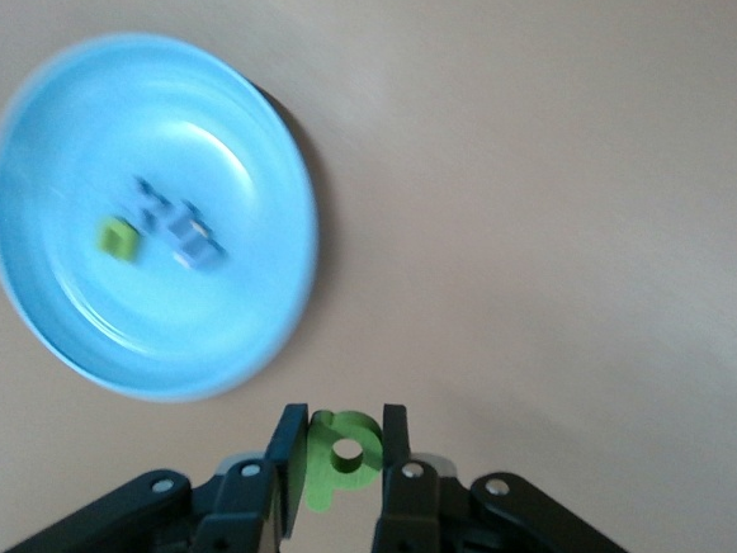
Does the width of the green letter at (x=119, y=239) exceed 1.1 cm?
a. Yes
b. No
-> a
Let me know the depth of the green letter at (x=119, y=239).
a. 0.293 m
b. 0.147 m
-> a
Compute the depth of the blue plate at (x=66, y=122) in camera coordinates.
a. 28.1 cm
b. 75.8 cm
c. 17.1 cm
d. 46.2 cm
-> a
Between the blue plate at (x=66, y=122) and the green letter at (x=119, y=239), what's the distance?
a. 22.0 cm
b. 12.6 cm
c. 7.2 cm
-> c
